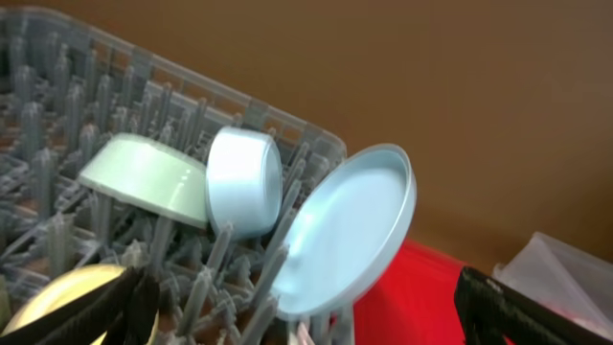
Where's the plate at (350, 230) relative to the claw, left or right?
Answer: Right.
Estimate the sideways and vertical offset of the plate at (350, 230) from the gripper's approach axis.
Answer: Right: 1.7 inches; down: 4.6 inches.
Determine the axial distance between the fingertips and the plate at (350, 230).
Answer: 7.3 inches.
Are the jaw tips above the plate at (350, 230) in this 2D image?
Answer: No.
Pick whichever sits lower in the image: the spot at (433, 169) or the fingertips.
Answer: The fingertips.
